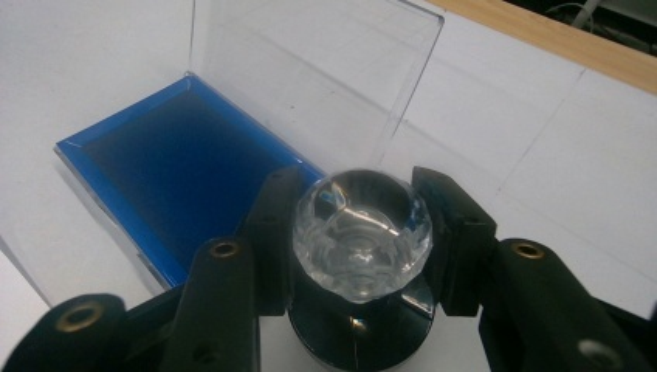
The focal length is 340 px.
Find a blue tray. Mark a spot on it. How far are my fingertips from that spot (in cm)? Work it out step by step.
Where the fingertips would meet: at (354, 211), depth ≈ 11.2 cm
Blue tray: at (174, 160), depth ≈ 17.2 cm
Ahead = object depth - fingertip depth = 17.2 - 11.2 = 6.0 cm
Right of the fingertips ≈ -8.7 cm
Down from the fingertips ≈ -2.2 cm
Distance = √(ahead² + right² + down²) = √(6.0² + (-8.7)² + (-2.2)²) = 10.8 cm
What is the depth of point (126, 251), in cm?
15.7
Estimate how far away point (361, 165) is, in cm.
19.1
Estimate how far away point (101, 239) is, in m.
0.16
